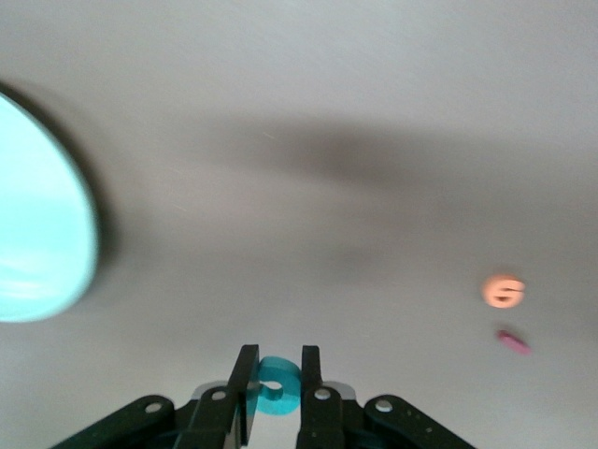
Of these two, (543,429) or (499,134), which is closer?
(499,134)

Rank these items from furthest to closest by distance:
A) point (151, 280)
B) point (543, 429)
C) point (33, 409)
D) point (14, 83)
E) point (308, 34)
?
point (33, 409), point (543, 429), point (151, 280), point (14, 83), point (308, 34)

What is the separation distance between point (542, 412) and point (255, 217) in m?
0.31

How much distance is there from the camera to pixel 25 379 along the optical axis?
14.41 inches

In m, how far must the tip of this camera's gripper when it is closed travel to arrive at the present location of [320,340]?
0.15

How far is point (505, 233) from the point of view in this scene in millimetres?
257

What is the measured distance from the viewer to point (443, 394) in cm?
32.8

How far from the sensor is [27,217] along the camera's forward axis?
277mm

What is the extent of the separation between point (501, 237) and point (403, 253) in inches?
2.75

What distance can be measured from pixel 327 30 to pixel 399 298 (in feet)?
0.65

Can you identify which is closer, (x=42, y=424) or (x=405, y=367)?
(x=405, y=367)

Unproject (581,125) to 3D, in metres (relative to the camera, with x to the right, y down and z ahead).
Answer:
(0.174, -0.064, 0.223)

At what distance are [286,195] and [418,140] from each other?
3.79 inches

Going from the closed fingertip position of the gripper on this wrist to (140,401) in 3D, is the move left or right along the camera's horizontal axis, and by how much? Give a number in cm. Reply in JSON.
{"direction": "left", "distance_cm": 3.9}

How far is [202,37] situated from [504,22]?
177 mm

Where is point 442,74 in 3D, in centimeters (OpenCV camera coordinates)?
(8.5, -9.3, 21.8)

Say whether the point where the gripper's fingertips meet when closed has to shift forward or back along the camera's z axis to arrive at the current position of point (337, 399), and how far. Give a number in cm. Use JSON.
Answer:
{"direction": "back", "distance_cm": 4.9}

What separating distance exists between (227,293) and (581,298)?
27.7 cm

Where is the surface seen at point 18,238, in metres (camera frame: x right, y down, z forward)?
(-0.225, 0.007, 0.285)

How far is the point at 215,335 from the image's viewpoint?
1.051 ft

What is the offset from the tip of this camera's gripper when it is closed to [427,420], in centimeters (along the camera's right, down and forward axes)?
(4.6, -0.8, -6.3)

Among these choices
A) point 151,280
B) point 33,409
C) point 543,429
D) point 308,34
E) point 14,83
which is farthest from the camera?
point 33,409

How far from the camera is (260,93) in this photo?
0.23 meters

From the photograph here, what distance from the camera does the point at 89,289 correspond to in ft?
1.02

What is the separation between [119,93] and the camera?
0.783 feet

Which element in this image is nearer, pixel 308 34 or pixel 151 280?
pixel 308 34

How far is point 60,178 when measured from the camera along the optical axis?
0.845ft
